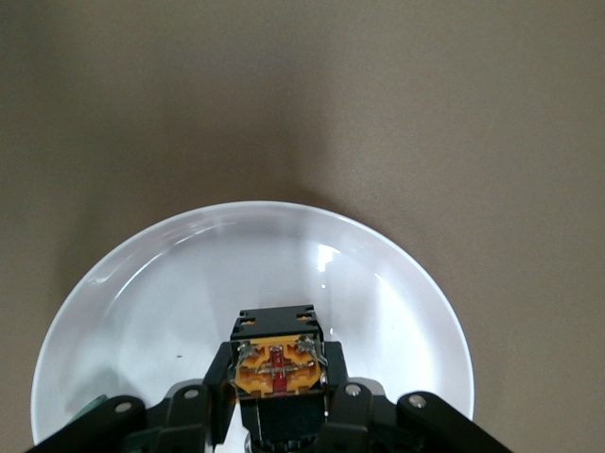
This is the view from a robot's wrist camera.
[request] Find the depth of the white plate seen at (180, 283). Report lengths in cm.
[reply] approximately 15.6 cm
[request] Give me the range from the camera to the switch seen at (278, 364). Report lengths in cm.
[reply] approximately 13.5 cm
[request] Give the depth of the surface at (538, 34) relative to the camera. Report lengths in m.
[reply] approximately 0.156 m
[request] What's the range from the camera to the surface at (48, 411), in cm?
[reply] approximately 14.8 cm
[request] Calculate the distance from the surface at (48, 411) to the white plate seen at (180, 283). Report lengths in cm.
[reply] approximately 7.3 cm
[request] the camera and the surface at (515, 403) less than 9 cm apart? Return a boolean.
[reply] false
